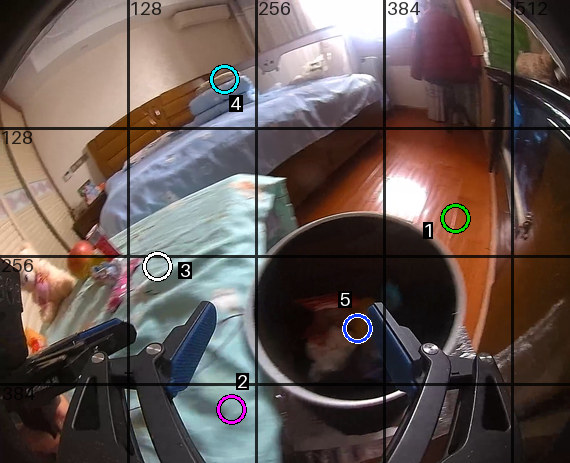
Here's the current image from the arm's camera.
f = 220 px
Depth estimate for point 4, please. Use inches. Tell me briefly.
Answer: The range from the camera to point 4 is 52in.
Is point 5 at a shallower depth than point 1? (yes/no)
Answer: Yes.
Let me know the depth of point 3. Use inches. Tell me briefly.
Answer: Along the camera's viewing axis, point 3 is 11in out.
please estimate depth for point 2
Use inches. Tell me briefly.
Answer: Along the camera's viewing axis, point 2 is 5in out.
